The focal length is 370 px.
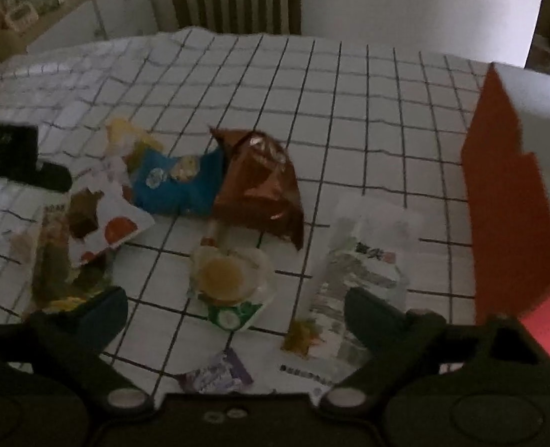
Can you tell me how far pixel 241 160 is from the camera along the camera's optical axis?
10.41 inches

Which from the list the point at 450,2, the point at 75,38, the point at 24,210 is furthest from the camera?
the point at 450,2

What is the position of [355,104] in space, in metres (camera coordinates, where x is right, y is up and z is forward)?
(0.091, 0.129, 0.389)

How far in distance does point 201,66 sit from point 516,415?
19.38 inches

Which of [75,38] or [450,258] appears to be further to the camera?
[75,38]

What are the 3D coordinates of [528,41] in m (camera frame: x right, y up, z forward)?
(0.850, 0.570, 0.900)

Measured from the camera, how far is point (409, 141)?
35.0 centimetres

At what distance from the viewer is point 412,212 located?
0.299 metres

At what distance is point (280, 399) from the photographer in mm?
59

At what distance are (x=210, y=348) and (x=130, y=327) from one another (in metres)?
0.062

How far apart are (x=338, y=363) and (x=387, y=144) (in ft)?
0.712

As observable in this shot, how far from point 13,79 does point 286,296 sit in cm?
61.4

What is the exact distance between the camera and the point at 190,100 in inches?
16.08

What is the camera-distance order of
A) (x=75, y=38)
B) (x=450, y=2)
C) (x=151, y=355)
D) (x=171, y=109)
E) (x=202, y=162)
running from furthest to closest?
1. (x=450, y=2)
2. (x=75, y=38)
3. (x=171, y=109)
4. (x=202, y=162)
5. (x=151, y=355)

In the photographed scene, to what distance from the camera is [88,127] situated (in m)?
0.396

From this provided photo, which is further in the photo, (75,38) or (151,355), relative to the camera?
(75,38)

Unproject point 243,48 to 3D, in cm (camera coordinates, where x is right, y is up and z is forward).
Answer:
(-4.0, 24.5, 47.9)

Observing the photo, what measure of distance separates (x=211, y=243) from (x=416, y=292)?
159mm

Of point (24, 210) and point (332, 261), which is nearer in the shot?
point (332, 261)

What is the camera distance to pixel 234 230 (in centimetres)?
29.6

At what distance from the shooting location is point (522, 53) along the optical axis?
0.939 metres

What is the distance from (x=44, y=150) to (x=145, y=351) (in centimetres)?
29.0

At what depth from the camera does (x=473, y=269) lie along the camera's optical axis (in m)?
0.263
